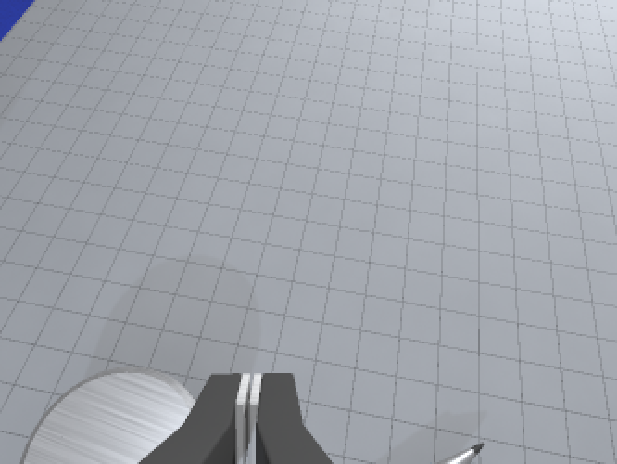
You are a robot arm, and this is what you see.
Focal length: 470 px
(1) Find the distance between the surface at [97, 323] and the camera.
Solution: The camera is 27.8 centimeters from the surface at [97, 323].
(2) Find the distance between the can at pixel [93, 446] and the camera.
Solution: The camera is 21.2 centimeters from the can at pixel [93, 446].
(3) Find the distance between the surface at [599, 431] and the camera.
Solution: The camera is 25.6 centimeters from the surface at [599, 431].
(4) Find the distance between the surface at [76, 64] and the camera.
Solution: The camera is 39.6 centimeters from the surface at [76, 64].
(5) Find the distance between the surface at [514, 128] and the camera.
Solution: The camera is 37.0 centimeters from the surface at [514, 128].
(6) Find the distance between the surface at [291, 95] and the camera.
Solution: The camera is 38.3 centimeters from the surface at [291, 95].
